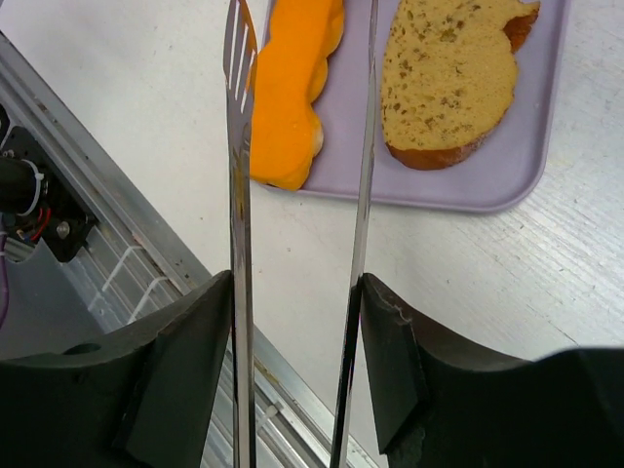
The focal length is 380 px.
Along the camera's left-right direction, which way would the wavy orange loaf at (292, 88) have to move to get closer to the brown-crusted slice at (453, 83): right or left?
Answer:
right
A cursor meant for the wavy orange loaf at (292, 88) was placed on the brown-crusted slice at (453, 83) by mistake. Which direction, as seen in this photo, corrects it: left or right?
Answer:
left
